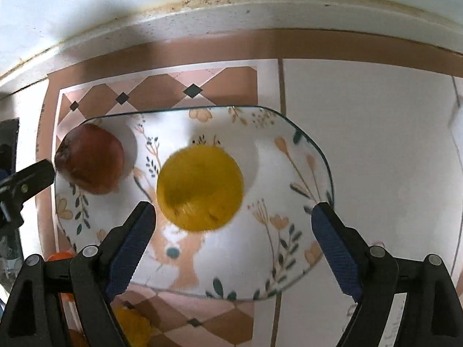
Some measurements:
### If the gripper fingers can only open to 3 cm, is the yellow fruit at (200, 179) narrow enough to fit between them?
No.

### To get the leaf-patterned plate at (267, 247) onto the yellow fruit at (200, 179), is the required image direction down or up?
Up.

